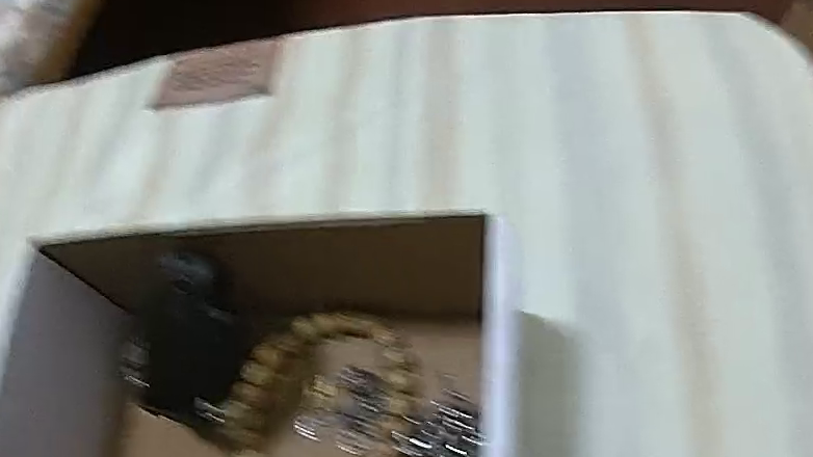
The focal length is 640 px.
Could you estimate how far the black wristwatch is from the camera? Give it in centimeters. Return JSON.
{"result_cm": 19}
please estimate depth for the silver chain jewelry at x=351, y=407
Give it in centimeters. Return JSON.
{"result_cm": 23}
